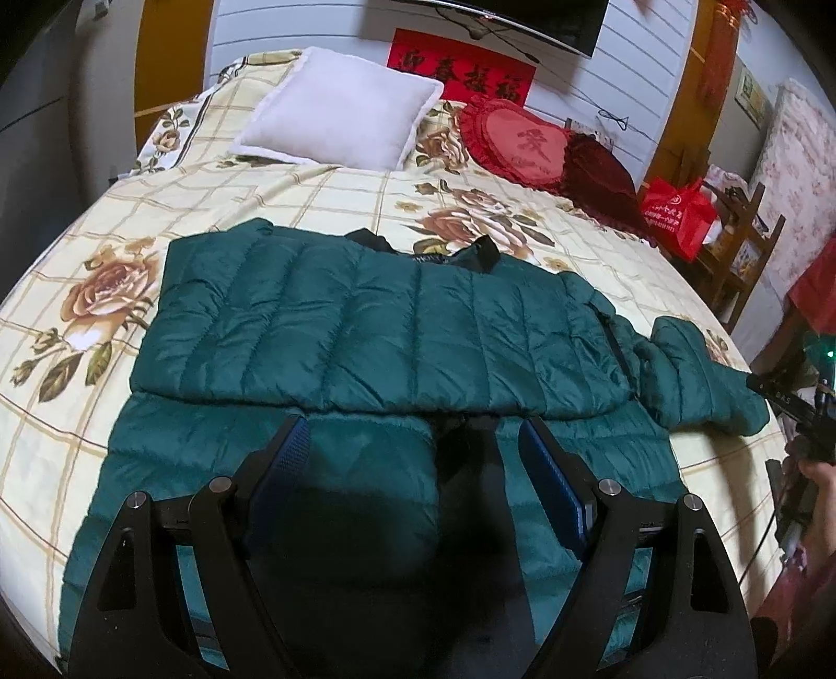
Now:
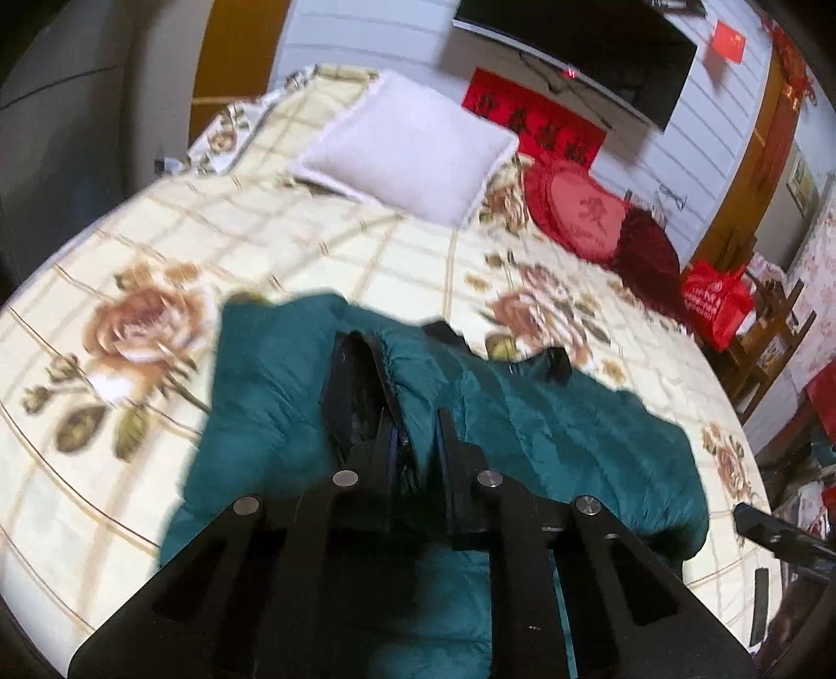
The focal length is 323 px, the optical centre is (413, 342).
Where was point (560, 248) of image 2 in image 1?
[504, 180]
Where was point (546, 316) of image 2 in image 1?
[480, 226]
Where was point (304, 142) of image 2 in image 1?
[241, 125]
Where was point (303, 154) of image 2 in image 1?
[240, 134]
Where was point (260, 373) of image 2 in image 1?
[195, 276]
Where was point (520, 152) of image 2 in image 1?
[452, 99]
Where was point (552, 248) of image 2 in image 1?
[495, 180]
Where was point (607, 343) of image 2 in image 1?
[551, 245]
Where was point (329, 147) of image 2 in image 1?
[263, 122]
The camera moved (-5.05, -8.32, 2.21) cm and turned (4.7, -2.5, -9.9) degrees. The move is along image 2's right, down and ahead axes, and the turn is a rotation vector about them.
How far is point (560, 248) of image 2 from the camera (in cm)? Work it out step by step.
Same point in image 1: (504, 180)
Lens distortion: too large to triangulate
Depth ~ 88.4 cm
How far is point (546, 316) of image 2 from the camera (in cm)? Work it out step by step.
Same point in image 1: (480, 226)
Lens distortion: too large to triangulate
Depth ~ 47.3 cm
